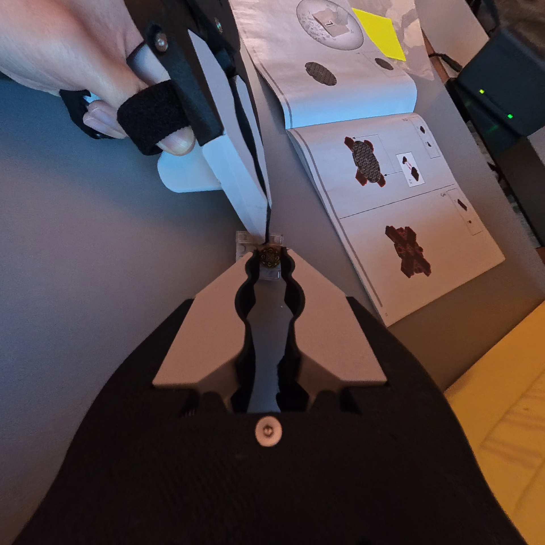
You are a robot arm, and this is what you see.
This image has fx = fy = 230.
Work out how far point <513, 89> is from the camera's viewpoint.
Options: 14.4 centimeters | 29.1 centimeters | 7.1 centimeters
29.1 centimeters
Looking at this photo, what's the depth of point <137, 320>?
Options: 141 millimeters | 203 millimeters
141 millimeters
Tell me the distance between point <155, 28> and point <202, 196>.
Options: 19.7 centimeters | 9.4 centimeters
9.4 centimeters
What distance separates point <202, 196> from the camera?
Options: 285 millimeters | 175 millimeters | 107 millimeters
175 millimeters
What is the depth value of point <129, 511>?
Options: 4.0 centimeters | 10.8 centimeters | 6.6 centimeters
4.0 centimeters
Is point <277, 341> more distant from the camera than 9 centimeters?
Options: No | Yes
Yes
